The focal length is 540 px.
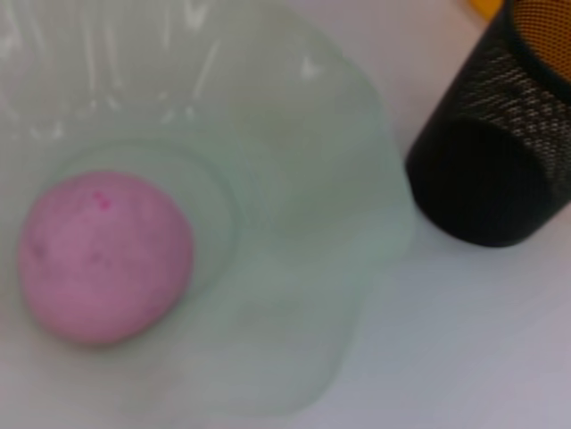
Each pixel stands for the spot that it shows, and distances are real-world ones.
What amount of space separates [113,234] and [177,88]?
4.31 inches

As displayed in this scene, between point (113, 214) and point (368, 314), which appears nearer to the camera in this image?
point (113, 214)

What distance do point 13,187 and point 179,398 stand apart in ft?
0.399

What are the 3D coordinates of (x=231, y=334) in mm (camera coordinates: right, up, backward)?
(-21, -50, -232)

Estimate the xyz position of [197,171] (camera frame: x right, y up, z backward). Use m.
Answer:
(-0.041, 0.023, -0.271)

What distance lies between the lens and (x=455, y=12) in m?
0.372

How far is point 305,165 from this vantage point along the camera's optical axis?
0.262 m

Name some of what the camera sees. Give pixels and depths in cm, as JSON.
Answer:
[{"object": "pen holder", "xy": [495, 171], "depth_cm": 23.5}, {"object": "peach", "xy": [103, 257], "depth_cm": 19.6}, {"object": "plate", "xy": [303, 171], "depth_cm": 26.3}]

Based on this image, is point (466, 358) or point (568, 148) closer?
point (568, 148)

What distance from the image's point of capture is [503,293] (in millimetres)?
267

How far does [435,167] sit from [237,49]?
0.367 feet

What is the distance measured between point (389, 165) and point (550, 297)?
11.0 cm

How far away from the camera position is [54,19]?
0.246 meters

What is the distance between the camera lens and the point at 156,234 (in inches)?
8.21

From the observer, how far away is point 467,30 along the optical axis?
1.195ft

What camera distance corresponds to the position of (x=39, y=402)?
0.208 meters

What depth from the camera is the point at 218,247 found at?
252 mm

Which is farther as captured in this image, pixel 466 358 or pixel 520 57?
pixel 466 358
